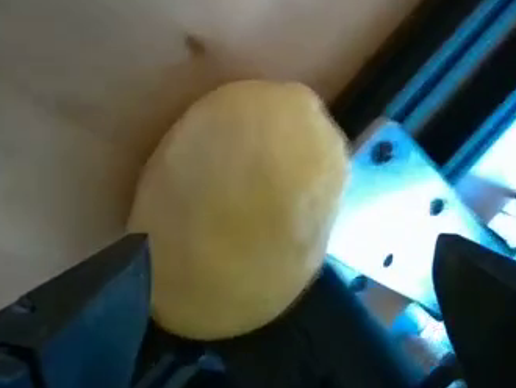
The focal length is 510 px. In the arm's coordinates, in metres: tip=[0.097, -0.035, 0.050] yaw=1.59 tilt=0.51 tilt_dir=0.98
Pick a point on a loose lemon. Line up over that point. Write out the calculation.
Loose lemon: pixel (240, 204)
Spot straight below the gripper: (259, 197)
Gap right in the image ≈ -0.005 m
Gap up in the image ≈ -0.002 m
Image right, in the arm's axes = (cos(yaw), sin(yaw)) = (cos(1.59), sin(1.59)) = (-0.019, 1.000)
Image up, in the arm's axes = (-sin(yaw), cos(yaw)) = (-1.000, -0.019)
Move = gap right × image right + gap up × image up = -0.005 × (-0.019, 1.000) + (-0.002) × (-1.000, -0.019) = (0.002, -0.005) m
Target = tip + move = (0.097, -0.035) + (0.002, -0.005) = (0.099, -0.040) m
Length of the move = √(0.002² + (-0.005)²) = 0.005 m
Already lined up (within 0.02 m)? 0.005 < 0.02, so yes
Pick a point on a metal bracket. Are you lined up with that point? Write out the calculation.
Metal bracket: pixel (404, 180)
Spot straight below the gripper: (259, 197)
Gap right in the image ≈ 0.066 m
Gap up in the image ≈ -0.031 m, after correcting for the viewing angle (in raw pixels, the point is above the landing spot)
Image right, in the arm's axes = (cos(yaw), sin(yaw)) = (cos(1.59), sin(1.59)) = (-0.019, 1.000)
Image up, in the arm's axes = (-sin(yaw), cos(yaw)) = (-1.000, -0.019)
Move = gap right × image right + gap up × image up = 0.066 × (-0.019, 1.000) + (-0.031) × (-1.000, -0.019) = (0.030, 0.067) m
Target = tip + move = (0.097, -0.035) + (0.030, 0.067) = (0.127, 0.032) m
Length of the move = √(0.030² + 0.067²) = 0.073 m
Lined up (within 0.02 m)? 0.073 ≥ 0.02, so no
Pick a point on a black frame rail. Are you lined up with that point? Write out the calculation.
Black frame rail: pixel (458, 63)
Spot straight below the gripper: (259, 197)
Gap right in the image ≈ 0.084 m
Gap up in the image ≈ 0.007 m
Image right, in the arm's axes = (cos(yaw), sin(yaw)) = (cos(1.59), sin(1.59)) = (-0.019, 1.000)
Image up, in the arm's axes = (-sin(yaw), cos(yaw)) = (-1.000, -0.019)
Move = gap right × image right + gap up × image up = 0.084 × (-0.019, 1.000) + 0.007 × (-1.000, -0.019) = (-0.009, 0.084) m
Target = tip + move = (0.097, -0.035) + (-0.009, 0.084) = (0.088, 0.049) m
Length of the move = √((-0.009)² + 0.084²) = 0.084 m
Lined up (within 0.02 m)? 0.084 ≥ 0.02, so no
